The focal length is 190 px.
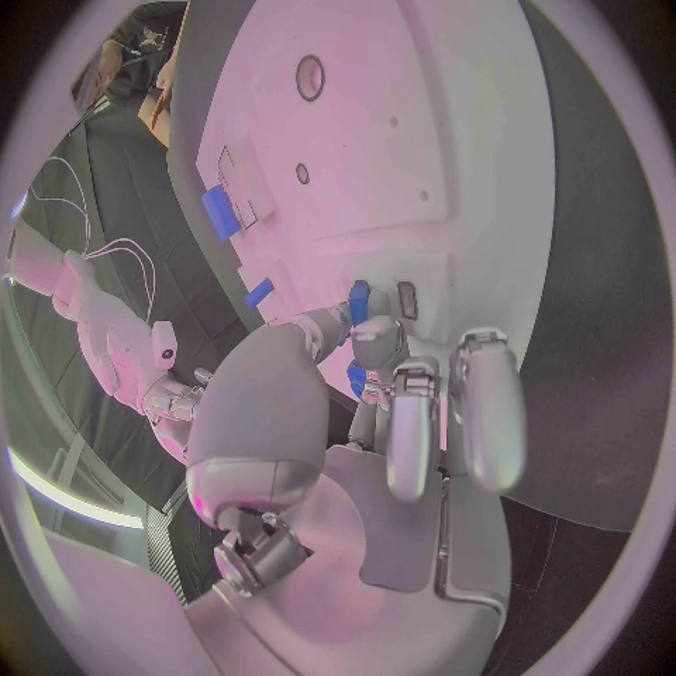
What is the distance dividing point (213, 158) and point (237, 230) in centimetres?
8.9

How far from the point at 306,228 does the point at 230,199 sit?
5.64 inches

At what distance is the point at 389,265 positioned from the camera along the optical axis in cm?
11.2

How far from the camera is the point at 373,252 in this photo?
11.7cm

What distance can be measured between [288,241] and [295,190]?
5.3 cm

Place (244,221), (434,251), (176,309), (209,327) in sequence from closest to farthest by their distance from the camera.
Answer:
(434,251)
(244,221)
(176,309)
(209,327)

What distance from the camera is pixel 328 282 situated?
0.543 ft

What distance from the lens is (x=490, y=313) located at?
8.8cm

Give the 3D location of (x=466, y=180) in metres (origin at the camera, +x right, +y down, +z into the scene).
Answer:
(0.055, -0.056, 0.062)

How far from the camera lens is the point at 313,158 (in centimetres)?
9.8

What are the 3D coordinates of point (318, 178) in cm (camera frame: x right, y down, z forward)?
(-1.4, -8.3, 10.4)

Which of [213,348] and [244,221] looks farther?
[213,348]

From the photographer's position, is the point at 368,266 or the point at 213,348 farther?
the point at 213,348

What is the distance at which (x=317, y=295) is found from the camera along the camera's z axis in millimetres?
191

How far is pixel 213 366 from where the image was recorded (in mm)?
1045

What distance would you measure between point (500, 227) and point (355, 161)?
0.252 feet

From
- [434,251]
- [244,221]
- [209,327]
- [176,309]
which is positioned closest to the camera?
[434,251]

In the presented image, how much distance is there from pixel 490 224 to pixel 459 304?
0.043 meters

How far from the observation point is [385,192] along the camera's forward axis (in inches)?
3.37

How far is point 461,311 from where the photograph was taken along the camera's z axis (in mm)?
102

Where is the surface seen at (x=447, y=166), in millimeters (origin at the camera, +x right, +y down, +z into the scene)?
(47, -62, 64)

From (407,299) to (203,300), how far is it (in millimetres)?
1154
